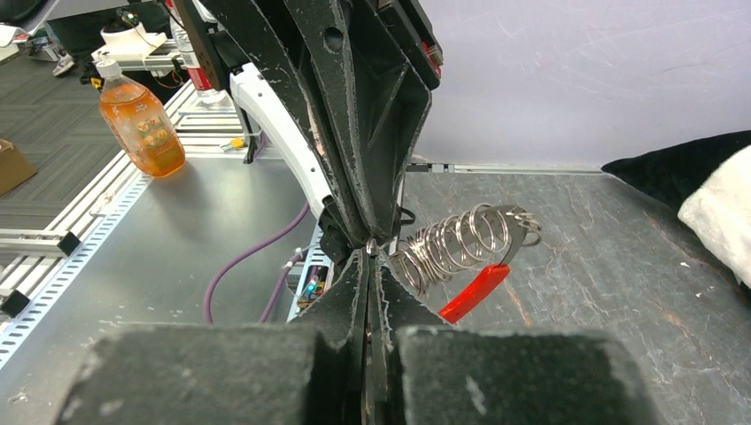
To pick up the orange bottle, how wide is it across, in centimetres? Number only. 9.2
